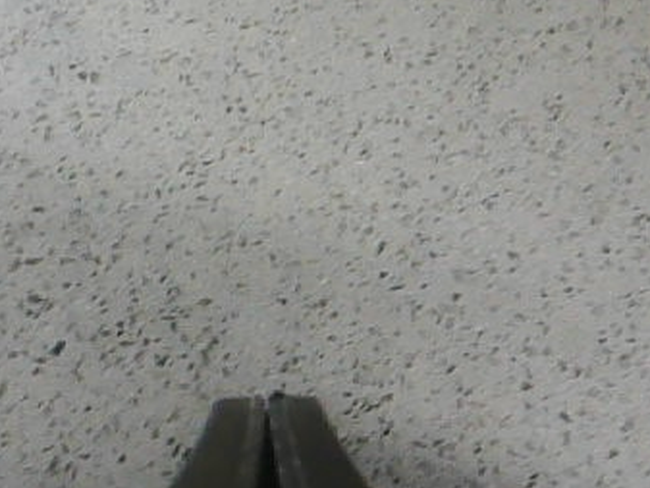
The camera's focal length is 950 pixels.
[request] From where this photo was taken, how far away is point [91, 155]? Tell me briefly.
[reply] The range from the camera to point [91, 155] is 25 cm.
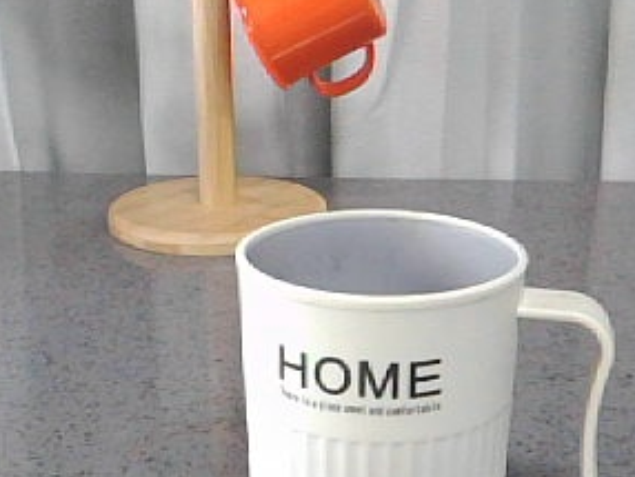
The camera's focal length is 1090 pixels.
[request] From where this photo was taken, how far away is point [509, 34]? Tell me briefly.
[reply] The range from the camera to point [509, 34] is 74 cm.
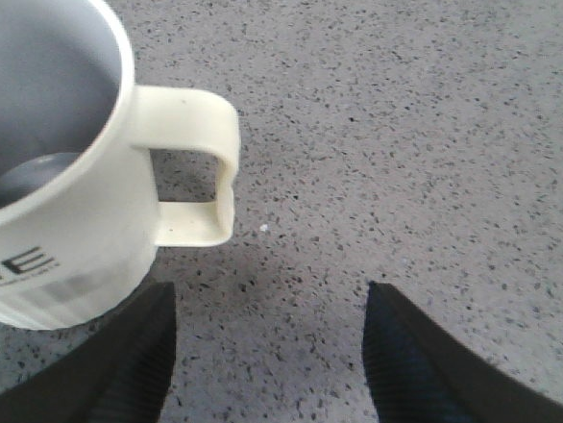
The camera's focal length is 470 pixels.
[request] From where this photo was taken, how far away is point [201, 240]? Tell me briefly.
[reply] The range from the camera to point [201, 240] is 18 cm.
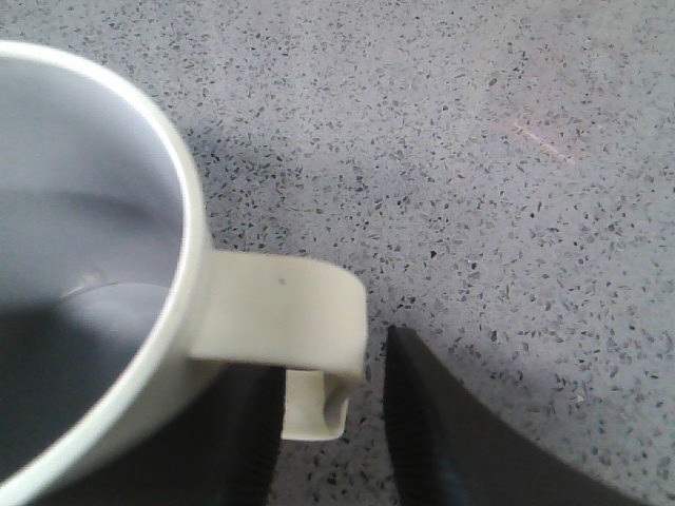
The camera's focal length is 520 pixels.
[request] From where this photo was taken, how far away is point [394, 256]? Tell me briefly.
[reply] The range from the camera to point [394, 256] is 19 cm.
